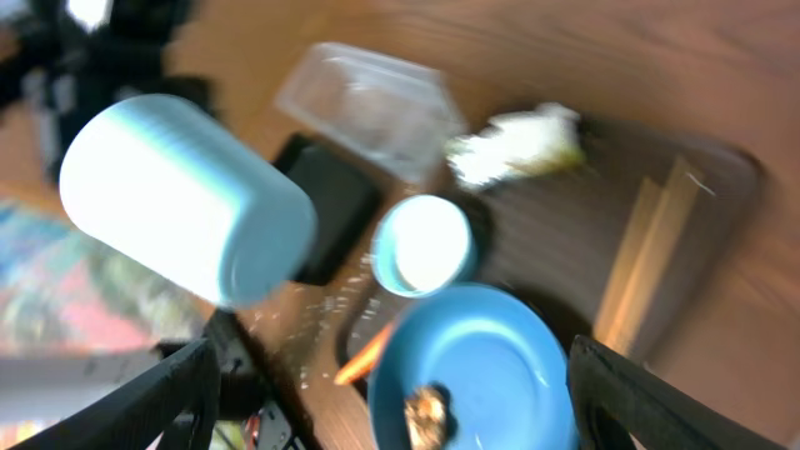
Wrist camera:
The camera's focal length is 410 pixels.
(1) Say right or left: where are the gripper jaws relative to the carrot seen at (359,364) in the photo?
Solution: Right.
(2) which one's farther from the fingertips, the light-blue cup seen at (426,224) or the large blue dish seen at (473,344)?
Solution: The light-blue cup.
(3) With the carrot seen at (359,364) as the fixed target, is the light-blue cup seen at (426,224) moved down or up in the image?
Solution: Down.
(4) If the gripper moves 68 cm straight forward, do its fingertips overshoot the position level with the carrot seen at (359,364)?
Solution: Yes.
